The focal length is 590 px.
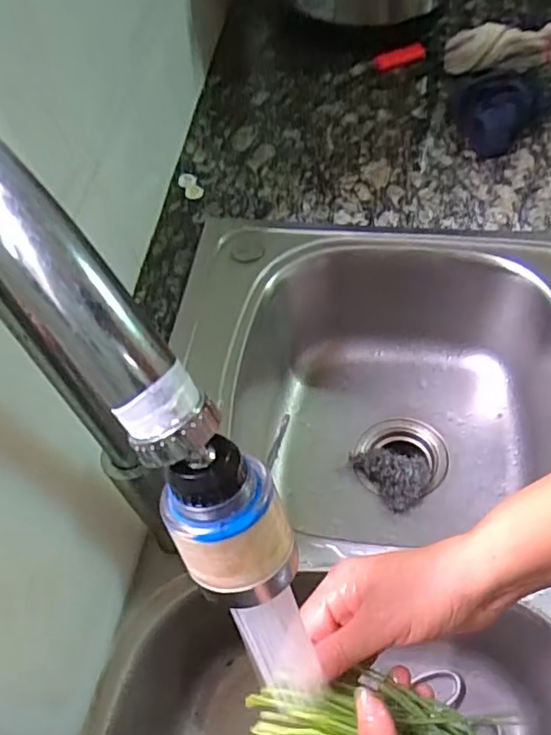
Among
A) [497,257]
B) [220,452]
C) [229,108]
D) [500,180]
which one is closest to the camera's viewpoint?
[220,452]

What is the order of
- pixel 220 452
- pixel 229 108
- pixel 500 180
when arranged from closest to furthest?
pixel 220 452 → pixel 500 180 → pixel 229 108

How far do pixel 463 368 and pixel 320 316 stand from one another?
0.185 metres

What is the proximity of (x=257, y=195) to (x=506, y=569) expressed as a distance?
57.8 centimetres

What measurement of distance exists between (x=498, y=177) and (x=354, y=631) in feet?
2.040

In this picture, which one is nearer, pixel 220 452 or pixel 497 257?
pixel 220 452

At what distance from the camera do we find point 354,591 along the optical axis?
11.41 inches

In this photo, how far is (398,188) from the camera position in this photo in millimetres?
746

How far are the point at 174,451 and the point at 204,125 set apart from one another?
0.732 m

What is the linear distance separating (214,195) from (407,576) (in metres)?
0.583

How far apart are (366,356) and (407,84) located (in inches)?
15.31

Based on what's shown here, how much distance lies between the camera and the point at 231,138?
2.717 feet

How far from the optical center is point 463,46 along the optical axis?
854 mm

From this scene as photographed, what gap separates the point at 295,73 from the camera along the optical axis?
913mm

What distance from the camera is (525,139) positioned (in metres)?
0.776

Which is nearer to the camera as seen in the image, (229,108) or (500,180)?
(500,180)

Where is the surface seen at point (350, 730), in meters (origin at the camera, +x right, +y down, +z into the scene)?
(0.039, 0.192, 0.273)

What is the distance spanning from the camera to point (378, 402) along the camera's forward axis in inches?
28.61

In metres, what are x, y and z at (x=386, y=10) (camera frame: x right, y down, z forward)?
(0.154, -0.424, 0.880)

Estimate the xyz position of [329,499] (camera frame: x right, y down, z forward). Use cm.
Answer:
(6.2, 15.1, 63.8)

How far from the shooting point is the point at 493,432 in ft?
2.205

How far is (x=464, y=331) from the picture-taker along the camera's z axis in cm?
72.1
